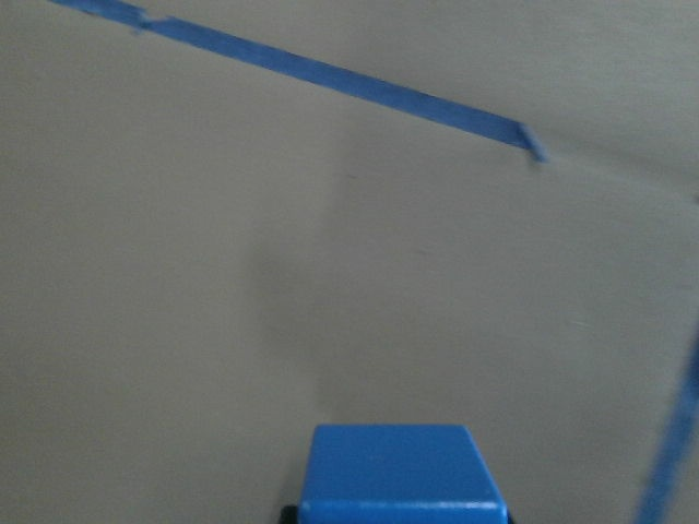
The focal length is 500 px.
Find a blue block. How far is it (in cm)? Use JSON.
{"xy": [369, 474], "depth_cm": 13.1}
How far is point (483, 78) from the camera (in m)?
0.209
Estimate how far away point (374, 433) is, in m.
0.152
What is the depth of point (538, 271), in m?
0.202
